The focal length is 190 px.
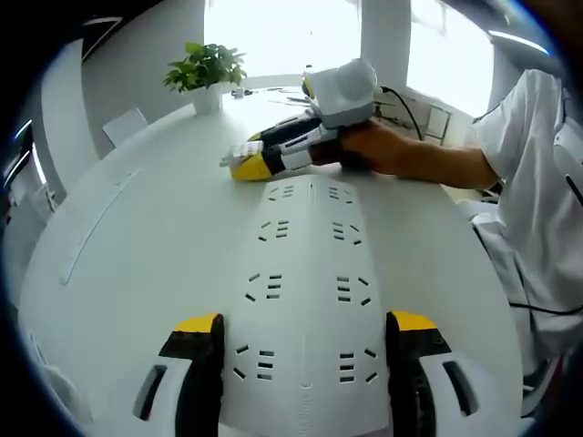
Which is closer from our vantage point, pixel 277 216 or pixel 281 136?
pixel 277 216

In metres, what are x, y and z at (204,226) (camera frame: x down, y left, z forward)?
(-0.001, 0.100, 0.182)

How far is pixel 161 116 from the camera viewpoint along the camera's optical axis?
5.354 feet

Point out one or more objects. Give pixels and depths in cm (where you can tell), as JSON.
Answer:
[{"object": "power strip", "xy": [305, 273], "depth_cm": 11.3}, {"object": "potted plant", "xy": [204, 74]}]

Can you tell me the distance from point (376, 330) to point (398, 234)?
0.113 m

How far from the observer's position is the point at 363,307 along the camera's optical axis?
10.1 centimetres

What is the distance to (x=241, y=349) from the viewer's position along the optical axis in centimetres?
8.3

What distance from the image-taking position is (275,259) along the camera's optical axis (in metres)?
0.121

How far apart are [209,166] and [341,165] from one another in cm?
20.6

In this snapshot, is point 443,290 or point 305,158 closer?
point 443,290

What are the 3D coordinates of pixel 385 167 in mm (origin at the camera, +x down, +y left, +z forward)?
(-80, -115, 235)

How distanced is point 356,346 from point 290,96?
3.517ft

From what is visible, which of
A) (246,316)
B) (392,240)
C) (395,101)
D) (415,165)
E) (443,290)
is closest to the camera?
(246,316)

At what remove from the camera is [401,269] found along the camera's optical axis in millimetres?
147

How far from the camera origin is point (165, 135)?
487 millimetres

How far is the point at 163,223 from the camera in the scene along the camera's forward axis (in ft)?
0.609

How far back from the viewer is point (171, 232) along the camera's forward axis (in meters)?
0.176

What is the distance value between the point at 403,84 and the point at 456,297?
8.091ft
